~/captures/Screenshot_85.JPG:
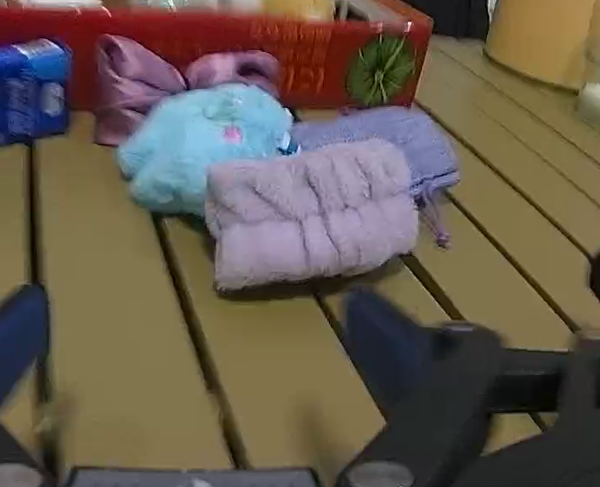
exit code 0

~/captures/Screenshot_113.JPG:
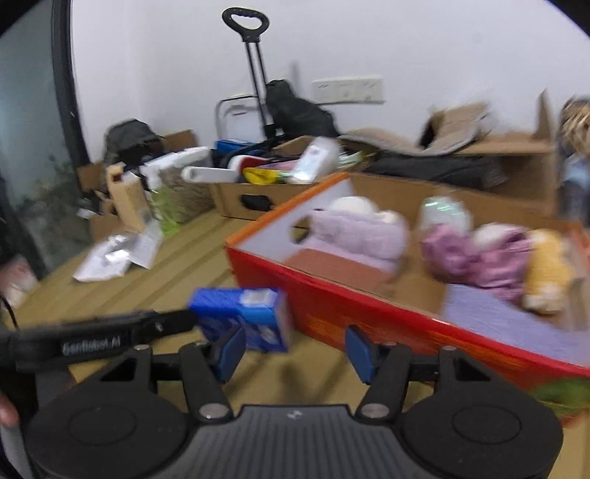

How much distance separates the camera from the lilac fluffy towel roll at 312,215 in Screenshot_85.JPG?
In camera coordinates, the lilac fluffy towel roll at 312,215 in Screenshot_85.JPG has a depth of 0.263 m.
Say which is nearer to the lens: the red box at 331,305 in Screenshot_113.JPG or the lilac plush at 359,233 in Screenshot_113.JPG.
Comparing how far the red box at 331,305 in Screenshot_113.JPG and the lilac plush at 359,233 in Screenshot_113.JPG are from the camera, the nearer is the red box.
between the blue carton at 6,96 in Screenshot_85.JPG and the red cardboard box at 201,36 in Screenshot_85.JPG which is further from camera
Comparing the blue carton at 6,96 in Screenshot_85.JPG with the red cardboard box at 201,36 in Screenshot_85.JPG, the object at greater depth is the red cardboard box.
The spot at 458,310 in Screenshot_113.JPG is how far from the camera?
Along the camera's viewing axis, the spot at 458,310 in Screenshot_113.JPG is 0.184 m out.
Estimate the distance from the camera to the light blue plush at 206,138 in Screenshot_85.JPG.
The picture puts the light blue plush at 206,138 in Screenshot_85.JPG at a depth of 0.291 m.
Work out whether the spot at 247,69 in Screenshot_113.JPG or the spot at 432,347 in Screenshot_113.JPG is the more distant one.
When the spot at 247,69 in Screenshot_113.JPG and the spot at 432,347 in Screenshot_113.JPG are compared by camera distance, the farther is the spot at 247,69 in Screenshot_113.JPG.
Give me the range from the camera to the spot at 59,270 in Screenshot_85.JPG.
The spot at 59,270 in Screenshot_85.JPG is at a depth of 0.254 m.
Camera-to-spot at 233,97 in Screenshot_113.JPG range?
The spot at 233,97 in Screenshot_113.JPG lies at roughly 1.011 m from the camera.
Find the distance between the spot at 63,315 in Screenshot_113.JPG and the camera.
From the lens, the spot at 63,315 in Screenshot_113.JPG is about 0.298 m away.
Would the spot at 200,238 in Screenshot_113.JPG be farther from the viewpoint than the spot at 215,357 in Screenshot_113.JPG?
yep
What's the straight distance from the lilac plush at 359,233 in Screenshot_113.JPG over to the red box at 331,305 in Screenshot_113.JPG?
The estimated distance from the red box at 331,305 in Screenshot_113.JPG to the lilac plush at 359,233 in Screenshot_113.JPG is 0.102 m.
